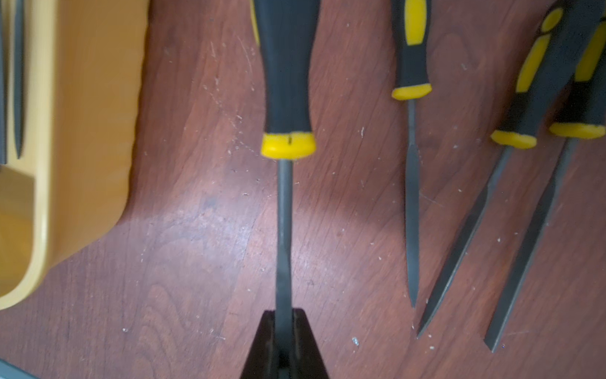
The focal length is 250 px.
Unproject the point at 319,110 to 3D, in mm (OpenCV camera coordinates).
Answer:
(9, -41, 140)

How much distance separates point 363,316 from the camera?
165mm

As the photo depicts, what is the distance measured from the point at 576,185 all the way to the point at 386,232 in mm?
96

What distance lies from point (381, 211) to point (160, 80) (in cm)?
15.0

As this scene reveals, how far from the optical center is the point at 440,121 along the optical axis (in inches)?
5.38

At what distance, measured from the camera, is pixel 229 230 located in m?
0.160

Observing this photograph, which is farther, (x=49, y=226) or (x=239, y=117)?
(x=239, y=117)

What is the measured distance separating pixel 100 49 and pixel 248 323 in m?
0.169

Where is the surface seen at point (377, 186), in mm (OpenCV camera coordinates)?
(42, -2, 146)

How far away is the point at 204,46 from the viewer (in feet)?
0.449

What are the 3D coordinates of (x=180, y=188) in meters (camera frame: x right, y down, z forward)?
(-0.080, 0.000, 0.156)

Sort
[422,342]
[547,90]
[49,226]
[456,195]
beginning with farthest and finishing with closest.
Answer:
[422,342] → [456,195] → [547,90] → [49,226]

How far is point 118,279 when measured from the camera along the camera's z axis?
176 mm

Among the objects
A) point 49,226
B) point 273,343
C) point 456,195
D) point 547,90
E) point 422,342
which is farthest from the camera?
point 422,342

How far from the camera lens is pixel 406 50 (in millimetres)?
121

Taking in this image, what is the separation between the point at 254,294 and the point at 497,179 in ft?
0.501

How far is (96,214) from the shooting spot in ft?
0.411

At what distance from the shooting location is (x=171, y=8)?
0.438ft

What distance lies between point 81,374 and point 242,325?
15.7cm

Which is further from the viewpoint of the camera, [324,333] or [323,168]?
[324,333]

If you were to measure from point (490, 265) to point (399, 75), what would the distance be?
4.47 inches

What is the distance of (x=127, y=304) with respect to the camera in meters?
0.180
